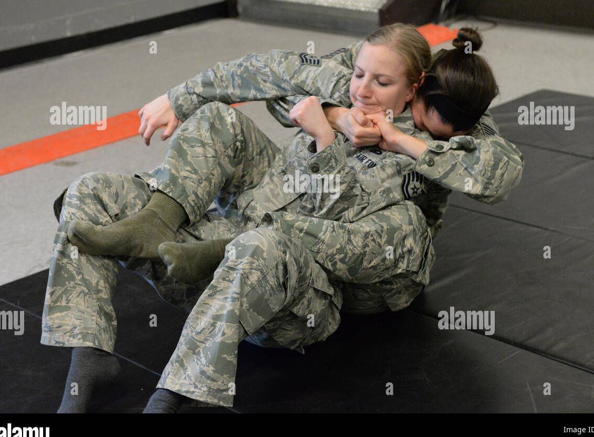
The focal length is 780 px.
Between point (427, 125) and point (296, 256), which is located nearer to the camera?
point (296, 256)

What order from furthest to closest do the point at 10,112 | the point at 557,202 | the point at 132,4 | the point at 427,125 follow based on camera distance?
the point at 132,4, the point at 10,112, the point at 557,202, the point at 427,125

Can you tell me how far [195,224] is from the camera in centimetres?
216

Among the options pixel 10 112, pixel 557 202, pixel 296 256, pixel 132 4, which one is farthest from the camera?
pixel 132 4

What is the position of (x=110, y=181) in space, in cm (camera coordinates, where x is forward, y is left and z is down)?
(204, 49, -10)

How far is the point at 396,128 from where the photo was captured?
2.12m

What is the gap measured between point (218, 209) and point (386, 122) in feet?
2.01

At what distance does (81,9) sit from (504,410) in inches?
190

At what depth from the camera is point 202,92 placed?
2.33 meters

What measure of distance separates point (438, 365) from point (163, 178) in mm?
872

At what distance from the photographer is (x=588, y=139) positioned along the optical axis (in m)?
3.74

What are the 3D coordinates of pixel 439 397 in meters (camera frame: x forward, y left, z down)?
(1.92, -0.35, 0.44)

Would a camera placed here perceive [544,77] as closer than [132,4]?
Yes

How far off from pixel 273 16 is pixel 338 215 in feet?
16.6

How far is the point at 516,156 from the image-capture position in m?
2.08

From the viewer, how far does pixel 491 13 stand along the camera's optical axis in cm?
671

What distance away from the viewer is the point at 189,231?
2118 mm

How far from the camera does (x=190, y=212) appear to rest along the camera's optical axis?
6.77 ft

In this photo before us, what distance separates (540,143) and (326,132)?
2.02 metres

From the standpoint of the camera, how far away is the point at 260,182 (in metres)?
2.27

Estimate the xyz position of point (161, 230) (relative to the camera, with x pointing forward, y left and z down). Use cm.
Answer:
(196, 34, 3)

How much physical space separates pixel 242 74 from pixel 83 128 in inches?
91.2

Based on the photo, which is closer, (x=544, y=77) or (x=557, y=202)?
(x=557, y=202)
